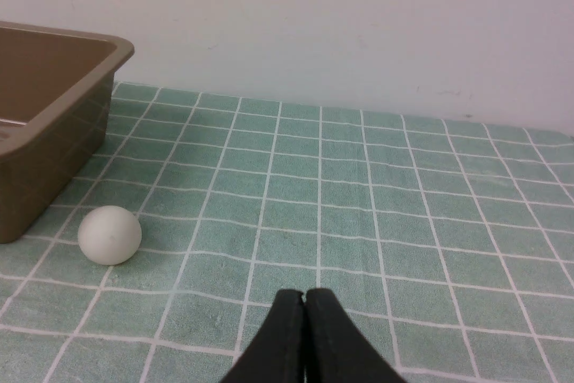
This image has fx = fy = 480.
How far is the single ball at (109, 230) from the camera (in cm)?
32.8
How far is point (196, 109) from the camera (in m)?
0.549
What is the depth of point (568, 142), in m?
0.545
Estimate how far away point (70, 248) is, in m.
0.348
